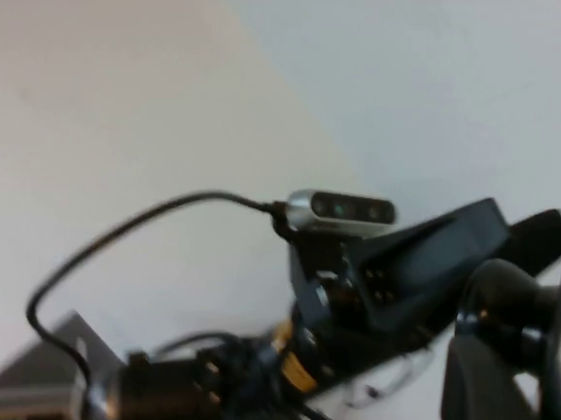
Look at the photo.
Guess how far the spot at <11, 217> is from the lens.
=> 96.5 cm
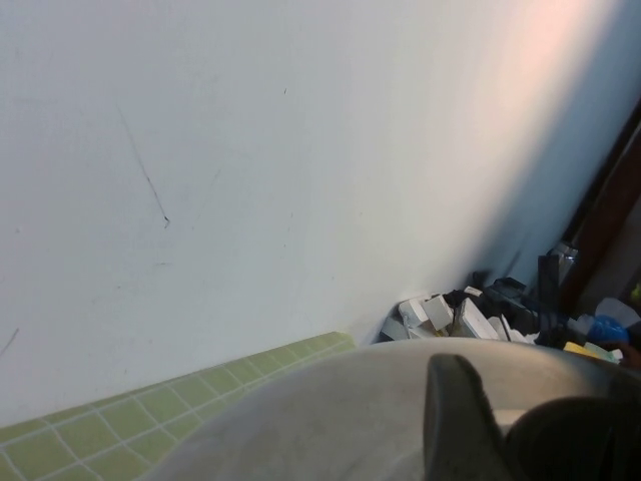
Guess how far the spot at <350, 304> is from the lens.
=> 89.2 cm
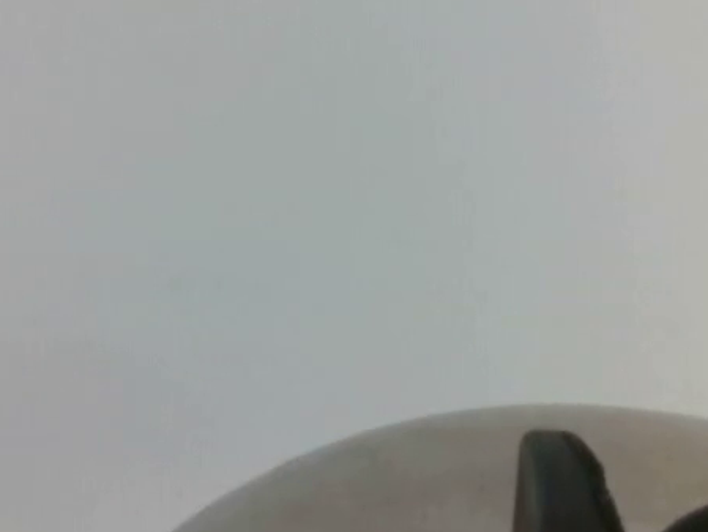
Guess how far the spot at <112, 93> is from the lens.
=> 29.5 cm
